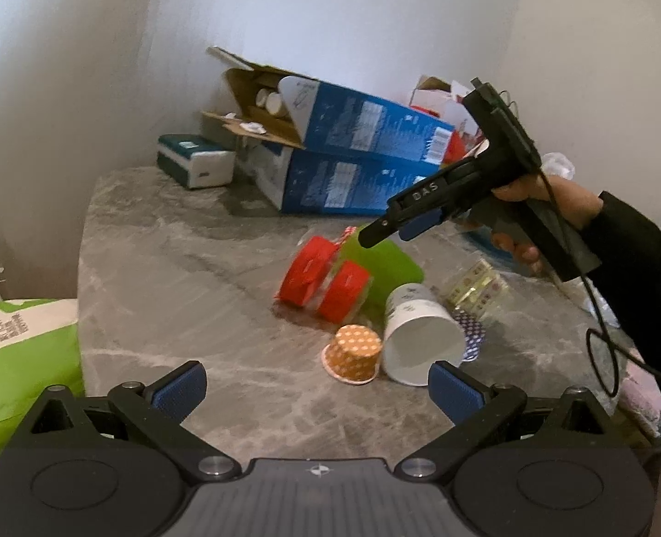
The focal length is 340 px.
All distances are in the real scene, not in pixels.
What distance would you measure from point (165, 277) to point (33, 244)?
1.543 feet

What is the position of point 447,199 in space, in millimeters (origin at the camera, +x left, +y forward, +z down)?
(-92, 258, -55)

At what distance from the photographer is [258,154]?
54.8 cm

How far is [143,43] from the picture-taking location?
0.439 m

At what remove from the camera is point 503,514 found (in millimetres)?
41

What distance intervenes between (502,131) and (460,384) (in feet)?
0.721

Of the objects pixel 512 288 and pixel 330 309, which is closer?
pixel 330 309

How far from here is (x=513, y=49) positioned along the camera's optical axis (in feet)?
2.887

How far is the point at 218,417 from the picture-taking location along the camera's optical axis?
20.5 cm

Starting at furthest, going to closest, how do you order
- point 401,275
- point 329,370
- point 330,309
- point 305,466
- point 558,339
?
1. point 558,339
2. point 401,275
3. point 330,309
4. point 329,370
5. point 305,466

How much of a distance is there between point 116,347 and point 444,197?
0.922ft

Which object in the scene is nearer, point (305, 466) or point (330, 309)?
point (305, 466)

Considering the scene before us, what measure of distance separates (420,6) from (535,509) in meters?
0.969

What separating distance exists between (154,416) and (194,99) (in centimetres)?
63.8

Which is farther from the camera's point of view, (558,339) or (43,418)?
(558,339)

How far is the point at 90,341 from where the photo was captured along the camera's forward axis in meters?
0.219

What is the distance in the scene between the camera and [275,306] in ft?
1.058

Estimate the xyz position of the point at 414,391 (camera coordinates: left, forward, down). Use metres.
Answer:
(-0.072, 0.273, 0.104)

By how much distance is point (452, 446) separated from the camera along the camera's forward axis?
64 mm

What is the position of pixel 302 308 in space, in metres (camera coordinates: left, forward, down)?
(0.027, 0.332, 0.039)

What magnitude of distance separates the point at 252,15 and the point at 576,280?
798mm

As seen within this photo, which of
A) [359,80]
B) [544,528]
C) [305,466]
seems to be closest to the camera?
[544,528]

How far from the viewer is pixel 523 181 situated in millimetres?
252
